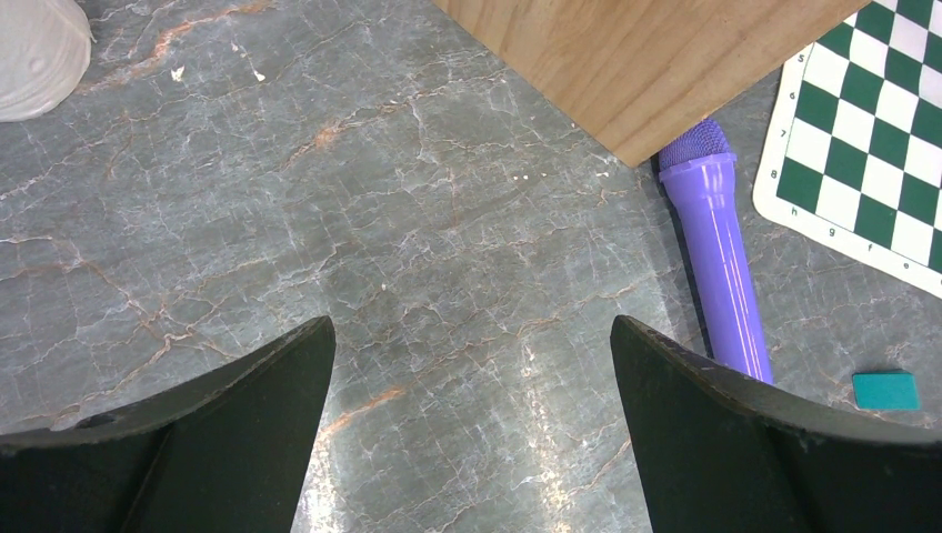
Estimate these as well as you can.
In which direction and by how much should the end effector translate sideways to align with the checkered board near (x=849, y=178) (cm)? No need to be exact. Answer in JSON. Count left as positive. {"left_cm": -30}
What's the along-axis gap between the gripper tips and the checkered board near (x=849, y=178) (cm)? No need to be exact. Answer in JSON. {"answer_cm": 22}
